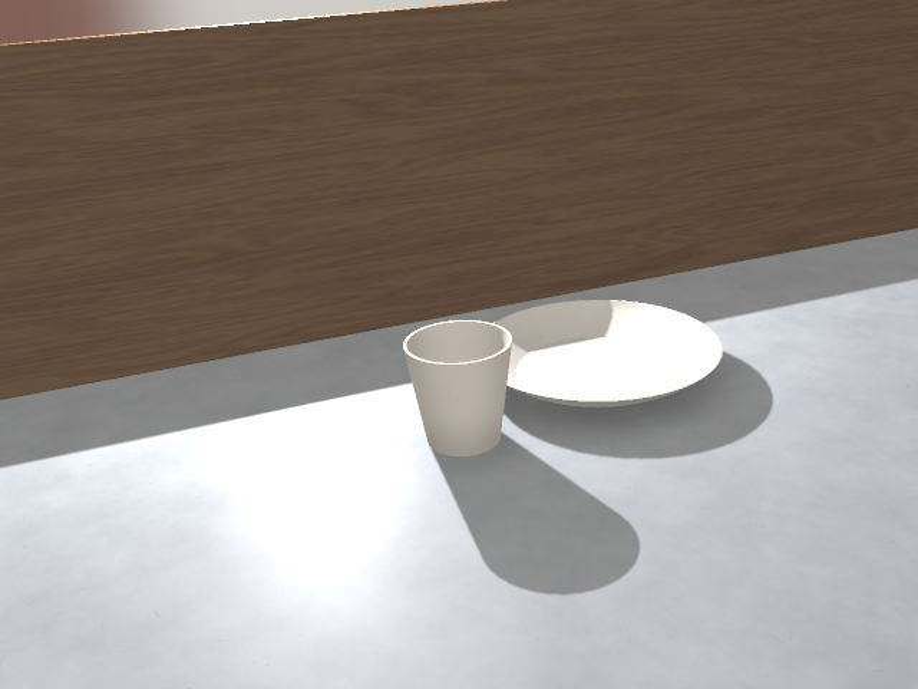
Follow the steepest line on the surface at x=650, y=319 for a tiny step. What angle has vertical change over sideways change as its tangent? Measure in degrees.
35
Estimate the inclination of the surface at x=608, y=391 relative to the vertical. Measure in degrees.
90
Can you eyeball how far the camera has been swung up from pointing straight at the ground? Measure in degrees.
66
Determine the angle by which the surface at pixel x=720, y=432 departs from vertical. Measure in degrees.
90
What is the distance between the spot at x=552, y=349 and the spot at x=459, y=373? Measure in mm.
240
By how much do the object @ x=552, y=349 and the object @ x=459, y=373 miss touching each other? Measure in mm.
17
